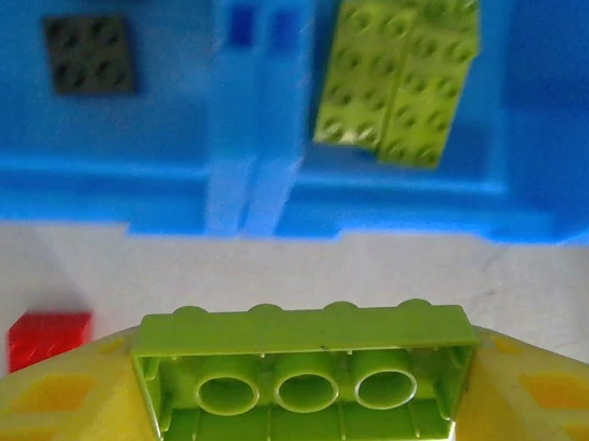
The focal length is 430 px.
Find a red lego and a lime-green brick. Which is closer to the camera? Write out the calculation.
Red lego: pixel (39, 337), depth: about 19.0 cm
Lime-green brick: pixel (344, 373), depth: about 8.6 cm
Depths: 8.6 < 19.0
Closer: lime-green brick
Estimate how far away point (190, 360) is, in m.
0.082
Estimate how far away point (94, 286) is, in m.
0.211
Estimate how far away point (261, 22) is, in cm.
9.9
